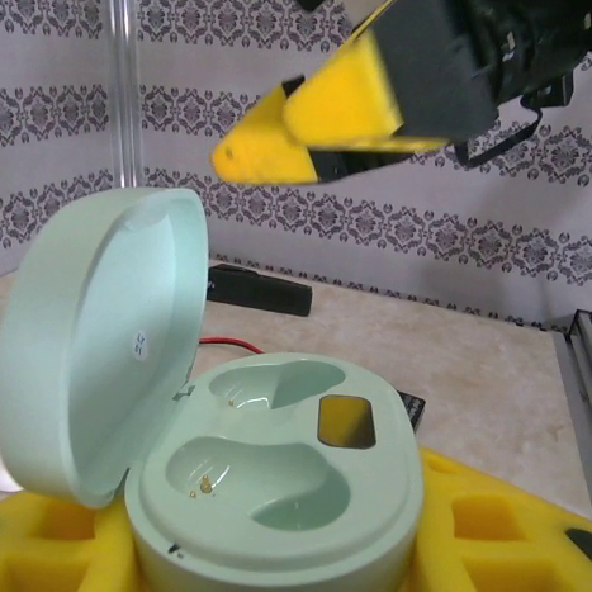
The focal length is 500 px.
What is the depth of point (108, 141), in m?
0.824
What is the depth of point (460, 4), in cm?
17.7
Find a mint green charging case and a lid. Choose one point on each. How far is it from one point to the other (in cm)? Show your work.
Mint green charging case: pixel (124, 420), depth ≈ 7.9 cm
Lid: pixel (99, 328), depth ≈ 7.2 cm
Gap across the image ≈ 1.5 cm
Depth gap = 7.9 - 7.2 = 0.7 cm
Straight-line distance = √(gap across the image² + depth gap²) = √(1.5² + 0.7²) = 1.7 cm
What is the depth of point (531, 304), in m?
0.706
